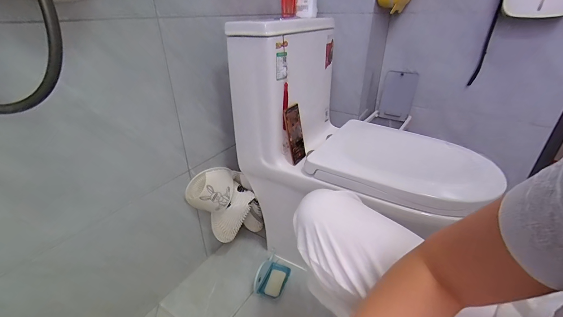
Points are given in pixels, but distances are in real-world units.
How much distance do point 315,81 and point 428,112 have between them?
0.668 metres

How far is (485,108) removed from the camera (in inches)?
47.09

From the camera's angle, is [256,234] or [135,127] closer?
[135,127]

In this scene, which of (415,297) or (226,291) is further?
(226,291)

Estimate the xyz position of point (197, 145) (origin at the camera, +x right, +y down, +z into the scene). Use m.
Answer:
(-0.250, -0.039, 0.799)

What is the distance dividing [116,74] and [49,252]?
1.289 feet

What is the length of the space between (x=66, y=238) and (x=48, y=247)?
3.2cm

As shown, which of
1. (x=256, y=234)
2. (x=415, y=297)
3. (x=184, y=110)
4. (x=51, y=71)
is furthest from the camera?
(x=256, y=234)

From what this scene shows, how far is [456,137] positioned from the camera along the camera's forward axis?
1.331m

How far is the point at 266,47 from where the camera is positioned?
628 mm

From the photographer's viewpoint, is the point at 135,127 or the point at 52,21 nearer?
the point at 52,21

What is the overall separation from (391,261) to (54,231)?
654 millimetres

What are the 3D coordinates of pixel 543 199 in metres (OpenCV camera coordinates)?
(0.205, 0.032, 0.209)

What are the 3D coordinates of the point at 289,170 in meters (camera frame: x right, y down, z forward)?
(0.023, 0.034, 0.759)

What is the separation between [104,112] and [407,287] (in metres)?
0.628

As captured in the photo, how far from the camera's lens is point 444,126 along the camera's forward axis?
1.313 m

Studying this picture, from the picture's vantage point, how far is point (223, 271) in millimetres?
920

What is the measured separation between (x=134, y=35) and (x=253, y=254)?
0.791 m

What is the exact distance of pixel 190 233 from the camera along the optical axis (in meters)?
0.873

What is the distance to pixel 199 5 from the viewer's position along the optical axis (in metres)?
0.701

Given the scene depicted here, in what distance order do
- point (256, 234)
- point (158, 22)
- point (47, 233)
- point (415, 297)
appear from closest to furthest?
point (415, 297)
point (47, 233)
point (158, 22)
point (256, 234)

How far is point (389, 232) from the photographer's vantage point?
1.512 ft

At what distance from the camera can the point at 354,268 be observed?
0.432 m
